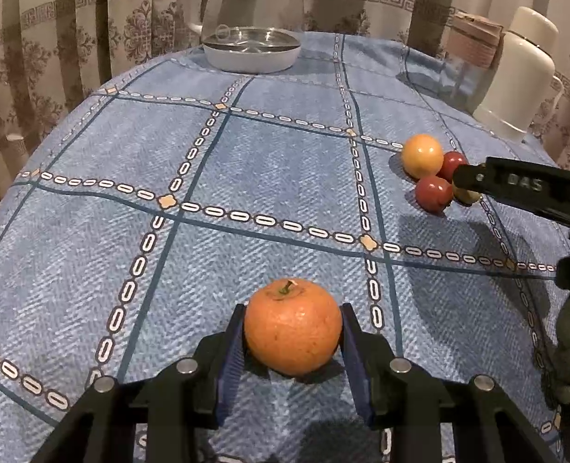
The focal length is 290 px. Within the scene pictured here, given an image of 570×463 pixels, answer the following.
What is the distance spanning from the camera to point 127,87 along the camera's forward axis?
0.809 ft

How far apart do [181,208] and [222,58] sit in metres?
0.283

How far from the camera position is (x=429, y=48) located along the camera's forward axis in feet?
1.528

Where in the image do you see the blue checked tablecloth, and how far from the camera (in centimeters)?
[204, 211], 16.9 centimeters

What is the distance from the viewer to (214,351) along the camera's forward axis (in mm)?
84

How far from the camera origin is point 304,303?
9.8cm

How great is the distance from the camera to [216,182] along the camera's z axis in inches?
7.33

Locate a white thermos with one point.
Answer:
(521, 72)

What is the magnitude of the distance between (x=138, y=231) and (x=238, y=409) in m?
0.109

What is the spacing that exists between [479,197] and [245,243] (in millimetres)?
200

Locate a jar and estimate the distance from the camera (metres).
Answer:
(473, 53), 0.306 metres

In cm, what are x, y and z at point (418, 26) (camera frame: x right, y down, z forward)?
(28.3, -44.7, 44.9)

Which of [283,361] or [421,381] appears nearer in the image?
[421,381]

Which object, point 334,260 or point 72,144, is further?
point 72,144

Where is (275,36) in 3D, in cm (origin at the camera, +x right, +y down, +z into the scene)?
(-1.7, -30.9, 37.7)

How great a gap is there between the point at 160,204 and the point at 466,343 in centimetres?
20.1

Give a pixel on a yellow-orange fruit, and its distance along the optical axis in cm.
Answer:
(423, 155), 20.6 cm

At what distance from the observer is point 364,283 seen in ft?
0.492

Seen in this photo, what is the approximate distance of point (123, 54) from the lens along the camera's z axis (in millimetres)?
423

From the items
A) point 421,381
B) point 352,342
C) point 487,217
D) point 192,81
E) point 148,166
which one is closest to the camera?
point 421,381

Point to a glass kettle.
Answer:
(252,16)

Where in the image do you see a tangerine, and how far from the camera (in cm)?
[293, 327], 9.3 cm

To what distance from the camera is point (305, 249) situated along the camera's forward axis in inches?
6.32
